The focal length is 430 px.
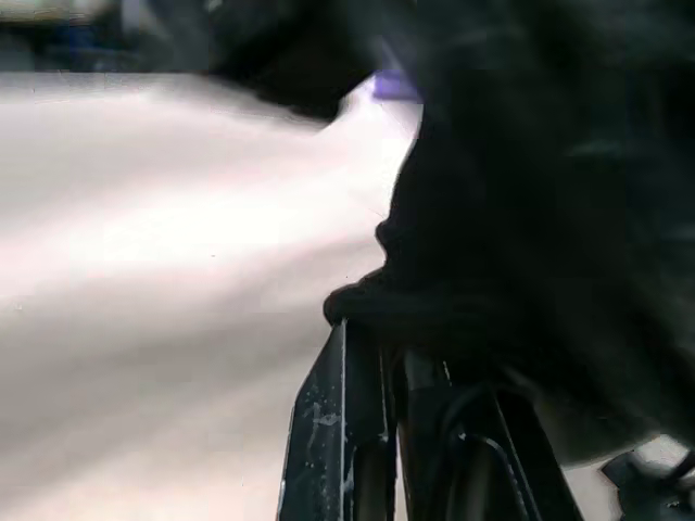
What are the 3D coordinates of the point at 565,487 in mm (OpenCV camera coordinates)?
(29, 29, 54)

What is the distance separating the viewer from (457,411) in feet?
0.204

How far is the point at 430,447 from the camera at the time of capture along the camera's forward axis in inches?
2.39

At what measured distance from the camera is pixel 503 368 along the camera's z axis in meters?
0.069

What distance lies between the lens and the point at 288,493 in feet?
0.177

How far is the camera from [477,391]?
64 mm

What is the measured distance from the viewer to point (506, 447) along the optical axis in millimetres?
58

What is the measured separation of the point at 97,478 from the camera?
12.3 cm

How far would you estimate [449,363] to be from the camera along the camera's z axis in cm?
6.9

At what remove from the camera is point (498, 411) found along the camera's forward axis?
6.1 centimetres
